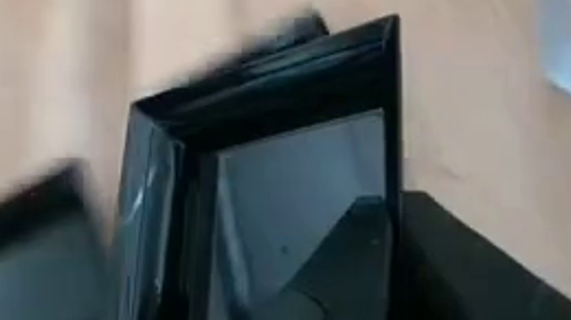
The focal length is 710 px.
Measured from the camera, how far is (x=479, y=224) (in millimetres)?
205

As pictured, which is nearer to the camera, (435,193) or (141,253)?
(141,253)

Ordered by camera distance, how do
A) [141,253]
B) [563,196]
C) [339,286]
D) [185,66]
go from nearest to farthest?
[339,286], [141,253], [563,196], [185,66]

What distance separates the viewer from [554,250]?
19.4cm

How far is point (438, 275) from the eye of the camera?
7.7cm

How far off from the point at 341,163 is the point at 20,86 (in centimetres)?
21.0

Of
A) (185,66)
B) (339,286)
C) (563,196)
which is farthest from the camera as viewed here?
(185,66)

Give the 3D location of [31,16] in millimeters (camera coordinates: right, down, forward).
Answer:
(-115, -66, 322)

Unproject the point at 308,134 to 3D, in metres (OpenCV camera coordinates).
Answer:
(0.005, -0.005, 0.137)

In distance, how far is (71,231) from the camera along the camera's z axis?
24.1 cm

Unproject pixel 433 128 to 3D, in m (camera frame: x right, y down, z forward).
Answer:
(0.048, -0.010, 0.225)

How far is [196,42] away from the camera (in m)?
0.279

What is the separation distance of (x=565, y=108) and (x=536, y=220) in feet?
0.126

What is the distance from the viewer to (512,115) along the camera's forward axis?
0.717 ft

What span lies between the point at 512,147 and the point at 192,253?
0.121 m

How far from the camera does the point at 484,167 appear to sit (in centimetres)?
21.3

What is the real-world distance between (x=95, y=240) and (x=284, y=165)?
12.0 cm

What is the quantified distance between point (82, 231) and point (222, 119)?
0.121 metres

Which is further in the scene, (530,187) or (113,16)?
(113,16)

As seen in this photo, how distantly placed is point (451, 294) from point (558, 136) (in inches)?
6.05

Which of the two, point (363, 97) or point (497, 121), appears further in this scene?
point (497, 121)

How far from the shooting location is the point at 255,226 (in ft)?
0.442

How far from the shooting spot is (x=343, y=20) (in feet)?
0.853
